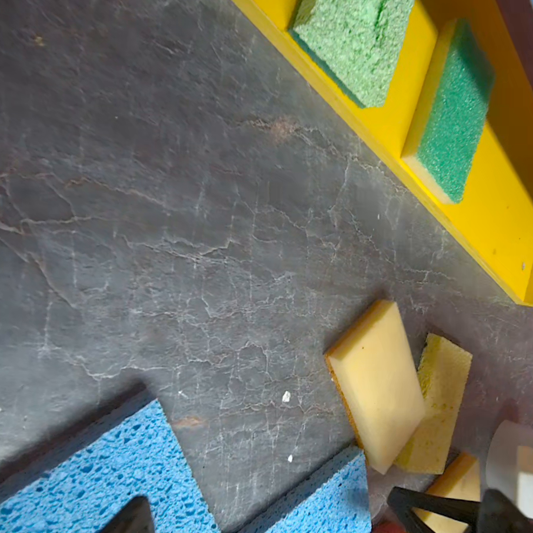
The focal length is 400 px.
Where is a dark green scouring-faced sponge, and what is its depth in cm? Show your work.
Pixel: (452, 115)
Edge pixels: (427, 188), (475, 37)
Size in the image = √((475 − 427)² + (188 − 37)²) = 158 px
Physical size ≈ 12.0 cm
Depth = focal length × physical size / size in the image = 400 × 12.0 / 158 = 30.4 cm
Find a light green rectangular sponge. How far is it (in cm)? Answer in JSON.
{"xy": [357, 17], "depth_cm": 23.1}
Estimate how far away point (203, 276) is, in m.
0.218
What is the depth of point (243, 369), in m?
0.243
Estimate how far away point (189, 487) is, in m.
0.209
